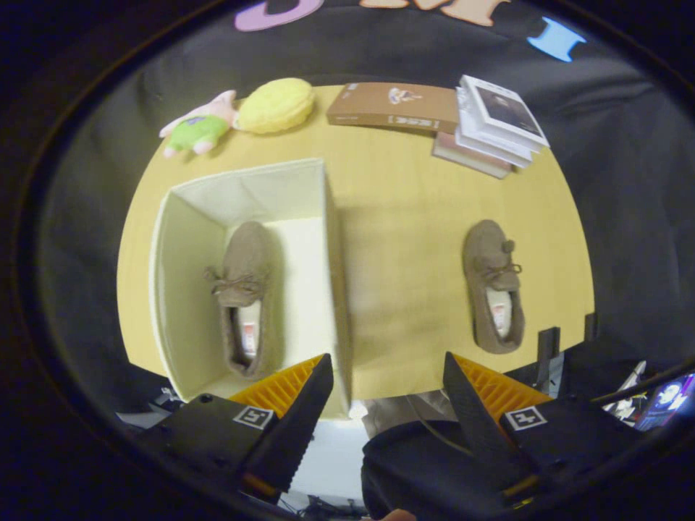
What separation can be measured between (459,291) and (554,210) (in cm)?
35.8

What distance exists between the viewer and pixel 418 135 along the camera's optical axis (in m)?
0.423

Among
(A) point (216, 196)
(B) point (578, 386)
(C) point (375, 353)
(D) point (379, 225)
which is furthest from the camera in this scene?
(B) point (578, 386)

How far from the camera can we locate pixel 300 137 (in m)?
0.425

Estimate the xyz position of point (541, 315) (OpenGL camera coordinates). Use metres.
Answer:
(0.370, -0.122, -0.334)

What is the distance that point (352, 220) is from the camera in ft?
1.248

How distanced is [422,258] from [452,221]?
3.88 inches

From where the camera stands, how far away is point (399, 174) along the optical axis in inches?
15.74

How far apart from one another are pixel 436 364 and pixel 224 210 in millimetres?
418

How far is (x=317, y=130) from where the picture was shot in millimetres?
428

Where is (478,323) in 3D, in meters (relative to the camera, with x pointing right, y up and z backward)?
(0.193, -0.110, -0.304)

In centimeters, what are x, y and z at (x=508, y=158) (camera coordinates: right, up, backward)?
(30.8, 24.5, -35.5)

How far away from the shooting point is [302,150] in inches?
16.37

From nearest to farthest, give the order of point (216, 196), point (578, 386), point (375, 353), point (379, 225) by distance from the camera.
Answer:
1. point (216, 196)
2. point (375, 353)
3. point (379, 225)
4. point (578, 386)

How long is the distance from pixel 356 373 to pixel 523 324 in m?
0.268

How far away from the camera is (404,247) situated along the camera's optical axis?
0.369 metres

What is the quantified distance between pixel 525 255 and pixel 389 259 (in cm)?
27.3

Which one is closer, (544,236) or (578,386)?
(544,236)

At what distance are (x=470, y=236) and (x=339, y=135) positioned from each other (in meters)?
0.341

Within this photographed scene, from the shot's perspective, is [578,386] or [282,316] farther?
[578,386]

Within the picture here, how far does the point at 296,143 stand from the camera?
0.421 m

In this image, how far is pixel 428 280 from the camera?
0.356 metres

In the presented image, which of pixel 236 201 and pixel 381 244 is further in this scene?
pixel 381 244
